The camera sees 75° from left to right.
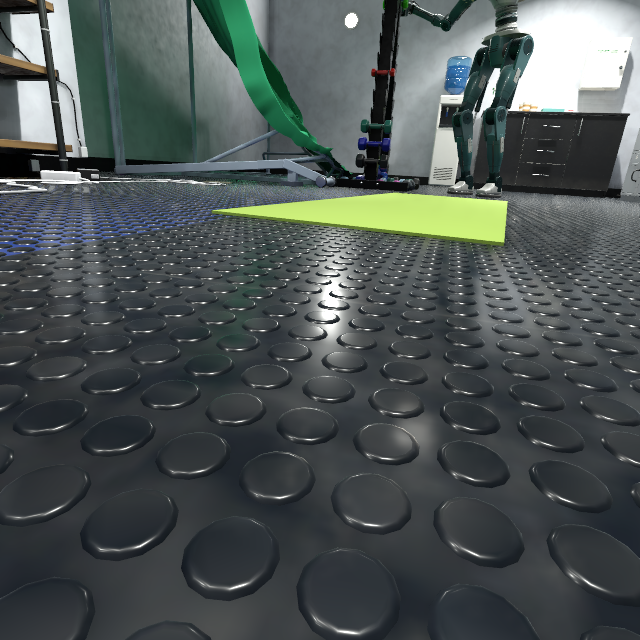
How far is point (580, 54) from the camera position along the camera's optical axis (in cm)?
451.2

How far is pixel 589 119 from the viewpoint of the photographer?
4302 millimetres

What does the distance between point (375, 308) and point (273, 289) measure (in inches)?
3.97

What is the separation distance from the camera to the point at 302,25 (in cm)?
521.0

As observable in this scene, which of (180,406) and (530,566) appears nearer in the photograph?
(530,566)

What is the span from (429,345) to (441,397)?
7.0 centimetres

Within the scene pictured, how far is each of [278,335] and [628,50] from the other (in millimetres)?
5819

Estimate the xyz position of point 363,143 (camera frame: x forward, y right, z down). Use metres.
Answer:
(2.827, 0.295, -1.199)

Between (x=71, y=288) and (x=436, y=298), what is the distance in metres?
0.320

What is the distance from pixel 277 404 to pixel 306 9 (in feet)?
20.613

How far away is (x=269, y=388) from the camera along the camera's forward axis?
0.213 metres

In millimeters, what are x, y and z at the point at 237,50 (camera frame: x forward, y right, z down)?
(2175, -431, -1408)

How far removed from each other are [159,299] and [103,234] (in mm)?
335

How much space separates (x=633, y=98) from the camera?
4.497 metres

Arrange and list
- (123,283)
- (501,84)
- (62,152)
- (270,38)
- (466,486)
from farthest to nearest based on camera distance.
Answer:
(270,38)
(501,84)
(62,152)
(123,283)
(466,486)

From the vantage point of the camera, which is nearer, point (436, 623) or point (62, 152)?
point (436, 623)

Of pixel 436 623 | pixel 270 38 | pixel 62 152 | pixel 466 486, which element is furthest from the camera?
pixel 270 38

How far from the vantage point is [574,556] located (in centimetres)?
12.6

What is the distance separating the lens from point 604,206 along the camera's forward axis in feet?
8.140

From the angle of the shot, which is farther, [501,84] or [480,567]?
[501,84]

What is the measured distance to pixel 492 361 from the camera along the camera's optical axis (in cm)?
26.2

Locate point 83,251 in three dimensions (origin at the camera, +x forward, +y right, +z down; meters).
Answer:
(0.487, -0.277, -0.080)

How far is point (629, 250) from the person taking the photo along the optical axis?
30.36 inches
